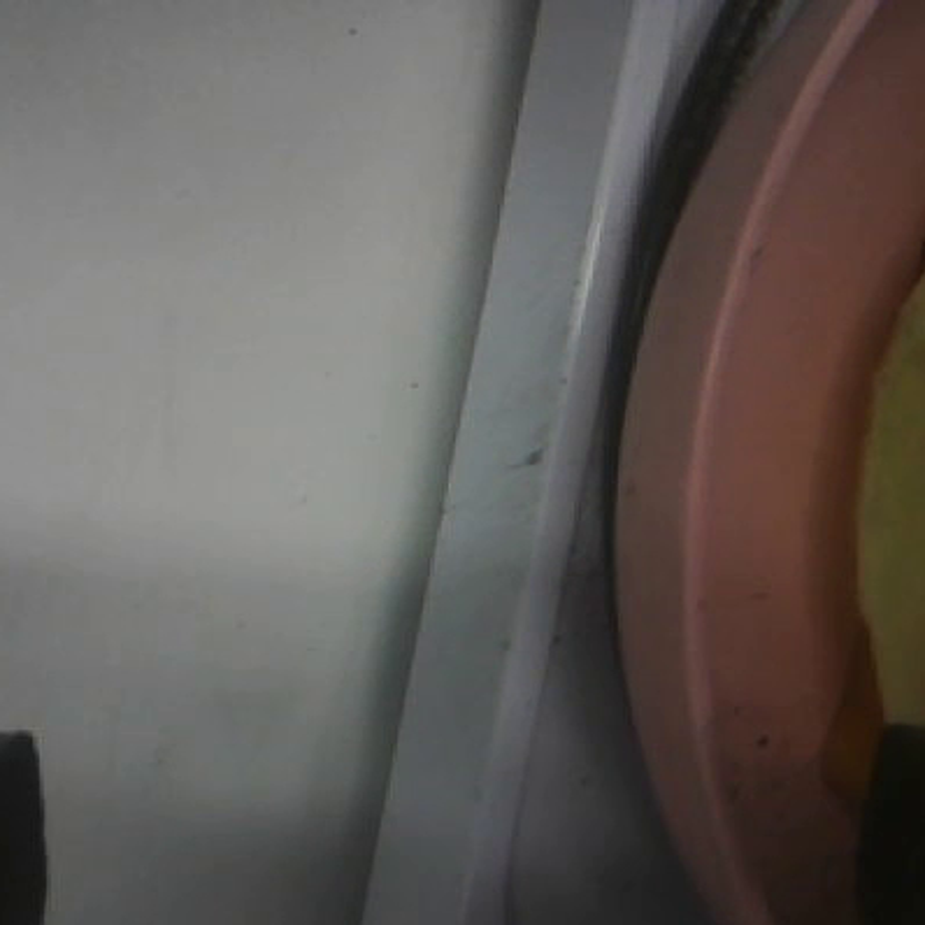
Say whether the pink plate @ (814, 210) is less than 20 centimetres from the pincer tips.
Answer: Yes.
